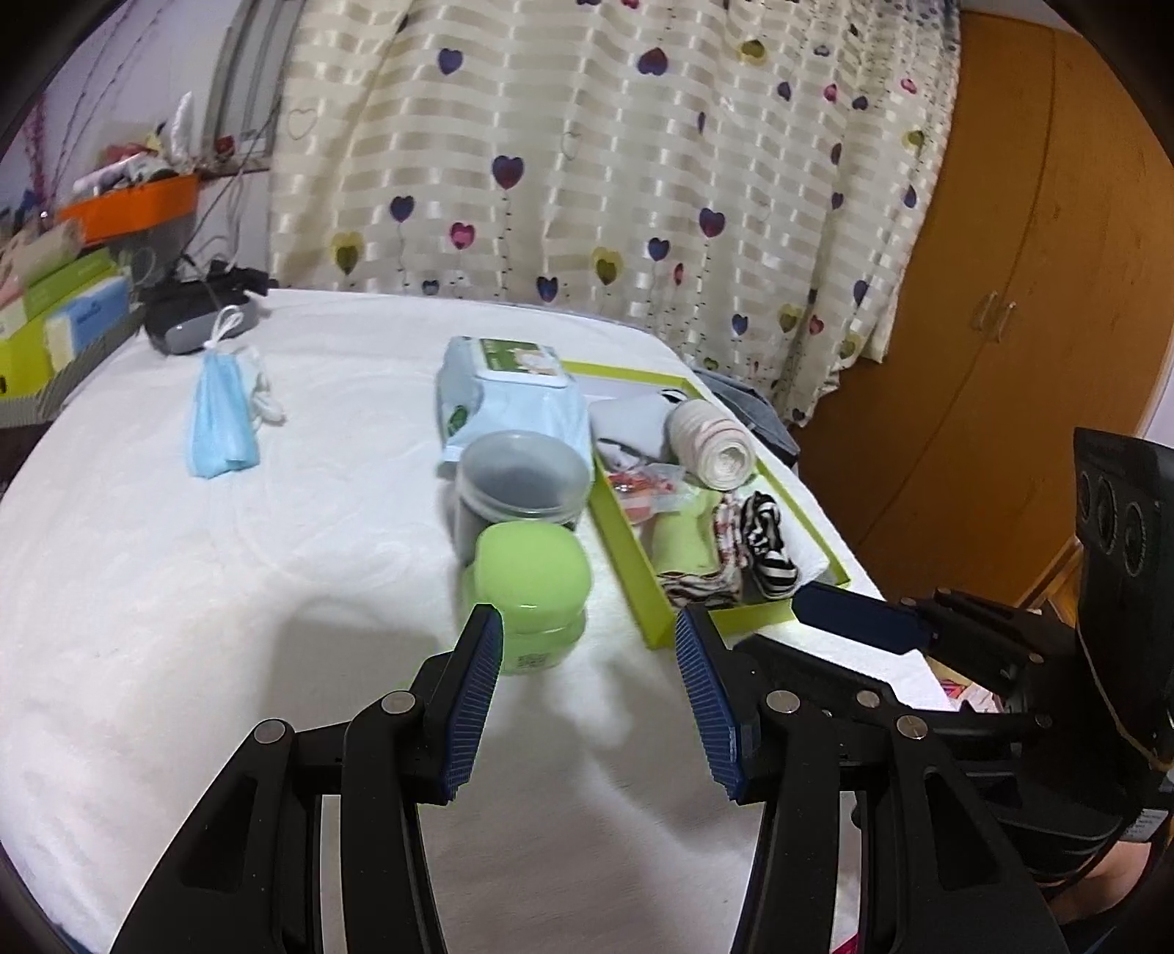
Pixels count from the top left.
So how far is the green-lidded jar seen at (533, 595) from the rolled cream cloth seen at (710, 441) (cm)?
16.9

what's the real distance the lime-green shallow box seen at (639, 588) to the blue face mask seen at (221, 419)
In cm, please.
29.2

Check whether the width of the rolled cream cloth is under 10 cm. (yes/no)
Yes.

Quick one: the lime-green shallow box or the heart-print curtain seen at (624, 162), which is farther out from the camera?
heart-print curtain

